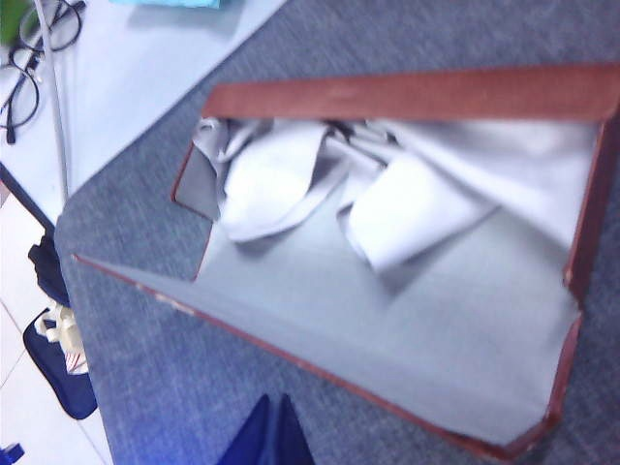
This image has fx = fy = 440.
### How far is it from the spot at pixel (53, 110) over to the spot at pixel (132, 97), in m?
0.088

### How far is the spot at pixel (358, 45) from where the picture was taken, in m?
0.201

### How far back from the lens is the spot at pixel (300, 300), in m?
0.176

